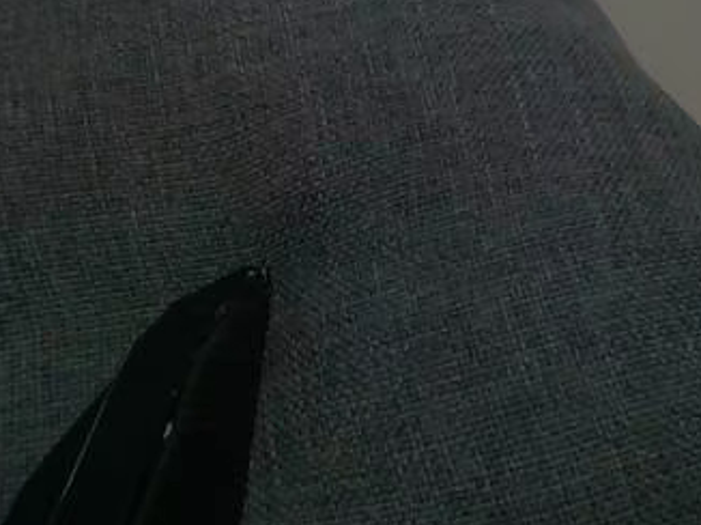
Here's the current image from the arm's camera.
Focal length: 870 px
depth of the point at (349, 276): 0.11 m
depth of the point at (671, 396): 0.10 m
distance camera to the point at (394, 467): 0.10 m
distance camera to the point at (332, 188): 0.12 m
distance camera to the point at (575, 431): 0.10 m
